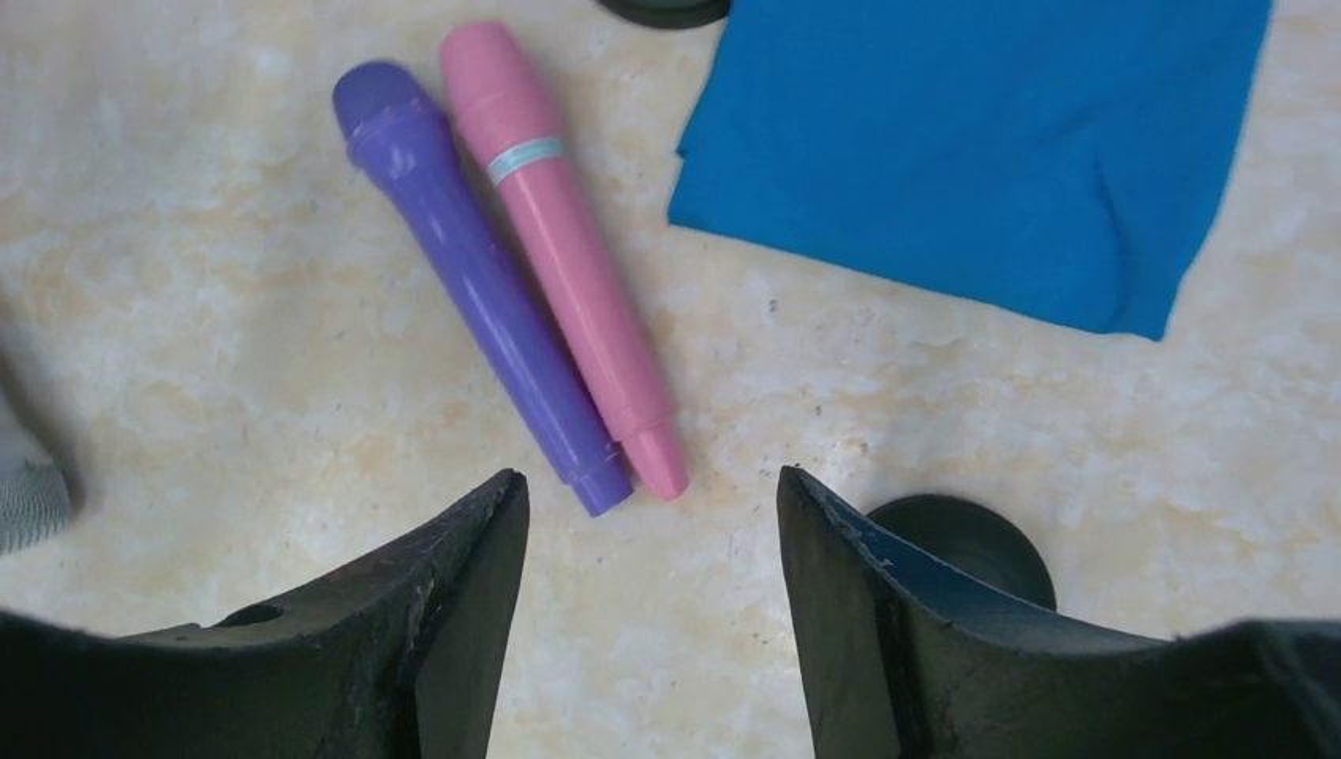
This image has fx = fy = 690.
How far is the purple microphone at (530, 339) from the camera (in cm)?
31.4
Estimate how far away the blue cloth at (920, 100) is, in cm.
30.8
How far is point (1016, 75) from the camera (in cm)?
31.8
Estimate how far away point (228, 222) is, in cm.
35.1
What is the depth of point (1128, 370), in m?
0.333
